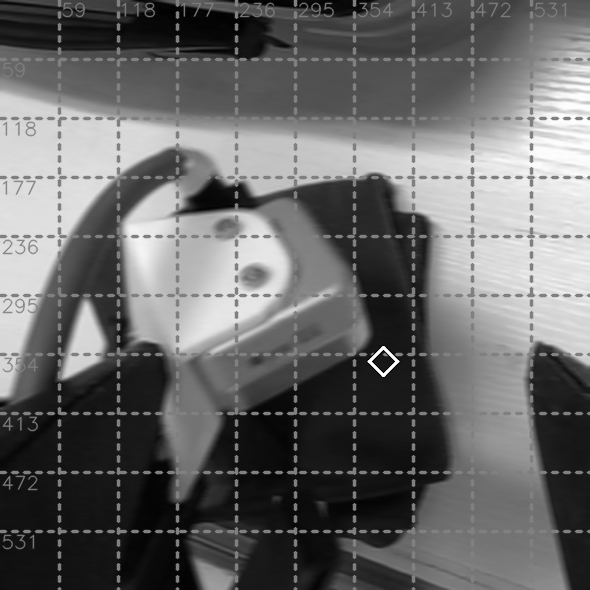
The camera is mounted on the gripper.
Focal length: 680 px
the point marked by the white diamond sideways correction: Right by 0.010 m
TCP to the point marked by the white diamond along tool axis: 0.074 m
